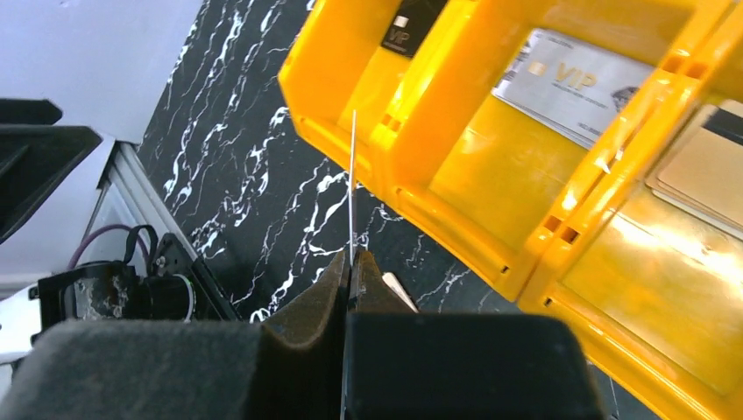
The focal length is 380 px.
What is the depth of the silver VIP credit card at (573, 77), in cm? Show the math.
Actual size ≈ 5.7 cm
Edges: (546, 124), (592, 46)
Size in pixels = √((592 - 546)² + (124 - 46)²) = 91 px
Depth = focal length · actual size / size in pixels = 380 · 5.7 / 91 = 23.8 cm
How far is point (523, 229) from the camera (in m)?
0.268
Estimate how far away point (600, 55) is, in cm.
24.6
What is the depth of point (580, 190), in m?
0.184
